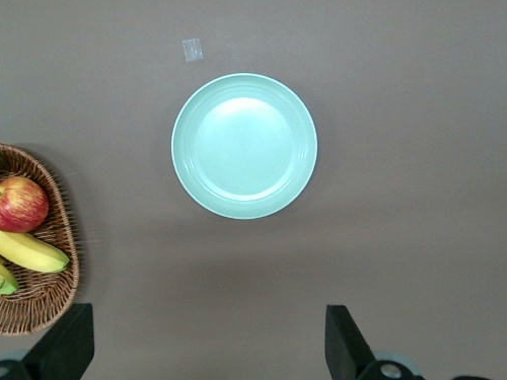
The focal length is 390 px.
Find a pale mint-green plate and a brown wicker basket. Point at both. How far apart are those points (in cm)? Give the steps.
Pale mint-green plate: pixel (243, 147), depth ≈ 55.3 cm
Brown wicker basket: pixel (50, 293), depth ≈ 57.4 cm
Difference across the image ≈ 35.5 cm
Depth difference = 57.4 - 55.3 = 2.1 cm
Straight-line distance = √(difference across the image² + depth difference²) = √(35.5² + 2.1²) = 35.6 cm
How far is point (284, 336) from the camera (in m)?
0.580
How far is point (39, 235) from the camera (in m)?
0.564
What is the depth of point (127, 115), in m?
0.558
